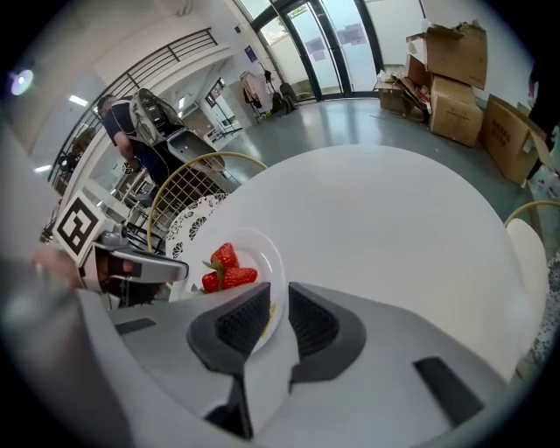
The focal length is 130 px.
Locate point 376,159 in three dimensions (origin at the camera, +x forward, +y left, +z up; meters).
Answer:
(0.160, -0.146, 0.091)

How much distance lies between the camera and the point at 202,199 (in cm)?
49.5

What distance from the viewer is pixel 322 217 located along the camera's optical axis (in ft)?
0.49

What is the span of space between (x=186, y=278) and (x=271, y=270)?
16.0 centimetres

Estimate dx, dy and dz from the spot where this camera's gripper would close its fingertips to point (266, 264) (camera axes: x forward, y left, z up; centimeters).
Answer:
(4.0, 0.7, 0.3)

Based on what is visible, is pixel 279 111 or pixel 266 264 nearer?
pixel 266 264

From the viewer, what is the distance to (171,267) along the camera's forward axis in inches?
5.83

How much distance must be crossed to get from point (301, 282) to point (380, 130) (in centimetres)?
227.3

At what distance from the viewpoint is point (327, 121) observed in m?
1.99

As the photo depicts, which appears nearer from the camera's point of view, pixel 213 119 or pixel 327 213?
pixel 327 213

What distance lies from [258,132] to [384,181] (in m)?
3.74

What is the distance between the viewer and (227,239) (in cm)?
19.6

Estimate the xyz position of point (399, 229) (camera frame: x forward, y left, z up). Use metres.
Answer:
(0.104, -0.119, -0.009)

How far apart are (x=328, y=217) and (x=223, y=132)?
5.90m

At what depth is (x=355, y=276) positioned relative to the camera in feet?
0.34

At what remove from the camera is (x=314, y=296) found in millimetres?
83

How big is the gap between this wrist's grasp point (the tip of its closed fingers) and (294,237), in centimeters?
6.1

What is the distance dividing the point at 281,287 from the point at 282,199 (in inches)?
4.73

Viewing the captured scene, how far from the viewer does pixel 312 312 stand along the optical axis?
0.07 metres

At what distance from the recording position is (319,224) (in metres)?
0.15

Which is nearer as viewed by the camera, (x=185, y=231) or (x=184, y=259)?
(x=184, y=259)

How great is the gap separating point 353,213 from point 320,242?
1.98 inches

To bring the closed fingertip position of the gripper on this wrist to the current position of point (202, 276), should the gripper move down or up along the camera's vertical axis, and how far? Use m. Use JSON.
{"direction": "down", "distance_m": 0.031}

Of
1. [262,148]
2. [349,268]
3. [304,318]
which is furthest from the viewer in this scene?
[262,148]

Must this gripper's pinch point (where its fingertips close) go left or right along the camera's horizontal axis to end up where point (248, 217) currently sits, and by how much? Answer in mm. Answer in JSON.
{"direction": "left", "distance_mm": 40}

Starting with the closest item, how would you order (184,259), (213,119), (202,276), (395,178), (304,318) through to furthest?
1. (304,318)
2. (395,178)
3. (202,276)
4. (184,259)
5. (213,119)

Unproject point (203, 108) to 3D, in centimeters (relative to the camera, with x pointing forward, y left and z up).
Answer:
(365.6, 282.8, 423.9)
